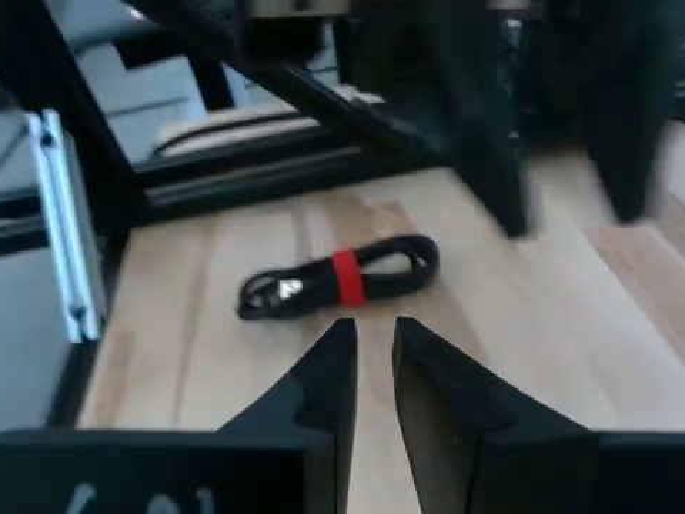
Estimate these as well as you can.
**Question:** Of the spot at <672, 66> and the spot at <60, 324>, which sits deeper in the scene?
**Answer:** Of the spot at <672, 66> and the spot at <60, 324>, the more distant from the viewpoint is the spot at <60, 324>.

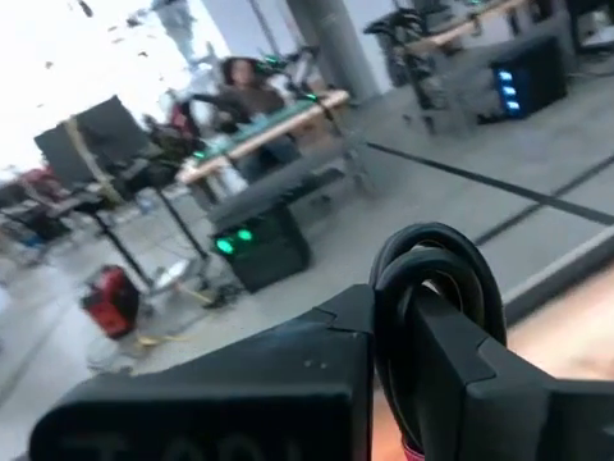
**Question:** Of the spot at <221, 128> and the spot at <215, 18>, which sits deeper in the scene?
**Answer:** Of the spot at <221, 128> and the spot at <215, 18>, the more distant from the viewpoint is the spot at <215, 18>.

